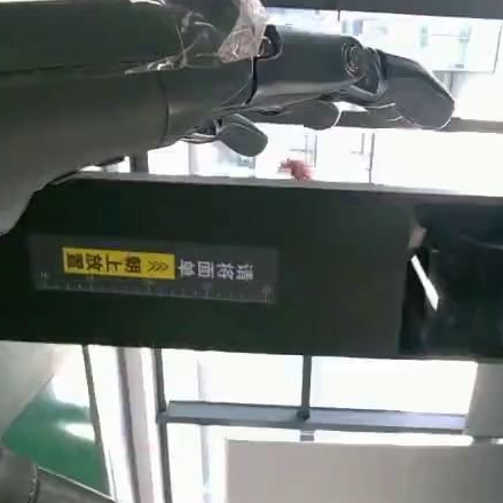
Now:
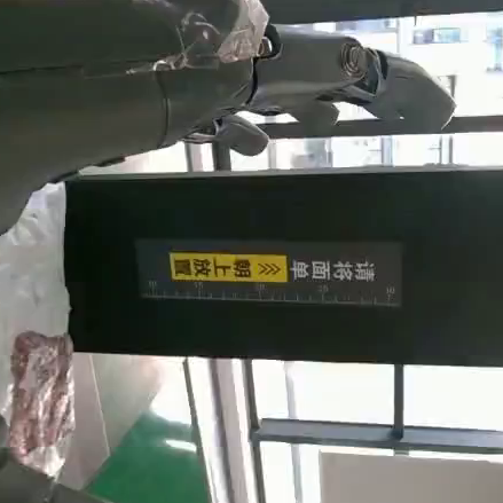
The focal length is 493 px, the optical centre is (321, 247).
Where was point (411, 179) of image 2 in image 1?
[288, 194]
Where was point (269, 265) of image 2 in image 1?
[158, 262]
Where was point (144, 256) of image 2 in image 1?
[37, 249]
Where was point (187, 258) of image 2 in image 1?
[79, 253]
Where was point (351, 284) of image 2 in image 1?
[232, 283]
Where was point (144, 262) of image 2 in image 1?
[37, 255]
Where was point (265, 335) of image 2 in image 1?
[155, 326]
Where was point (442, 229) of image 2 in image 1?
[314, 239]
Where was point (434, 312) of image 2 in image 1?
[305, 310]
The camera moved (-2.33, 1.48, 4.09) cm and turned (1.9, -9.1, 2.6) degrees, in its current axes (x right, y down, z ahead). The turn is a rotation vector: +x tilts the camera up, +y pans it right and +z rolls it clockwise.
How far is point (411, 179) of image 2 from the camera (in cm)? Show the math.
Match in image 1: (288, 194)
Lens distortion: small
With the camera's turn undone = (288, 194) rotated by (-1.9, 9.1, -2.6) degrees = (364, 210)
Parallax in x = 364 − 411 = -47 px
Pixels from centre = 364 − 321 = 43 px
Depth = (focal length × move right − pixels from centre × move ahead) / parallax = (493 × (-2.33) − 43 × 4.09) / (-47) = (-1148.69 − 175.87) / (-47) = -1324.56 / (-47) = 28.2 cm
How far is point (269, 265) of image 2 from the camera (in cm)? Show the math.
Match in image 1: (158, 262)
Lens distortion: small
With the camera's turn undone = (158, 262) rotated by (-1.9, 9.1, -2.6) degrees = (242, 283)
Parallax in x = 242 − 269 = -27 px
Pixels from centre = 242 − 321 = -79 px
Depth = (focal length × move right − pixels from centre × move ahead) / parallax = (493 × (-2.33) − (-79) × 4.09) / (-27) = (-1148.69 − (-323.11)) / (-27) = -825.58 / (-27) = 30.6 cm
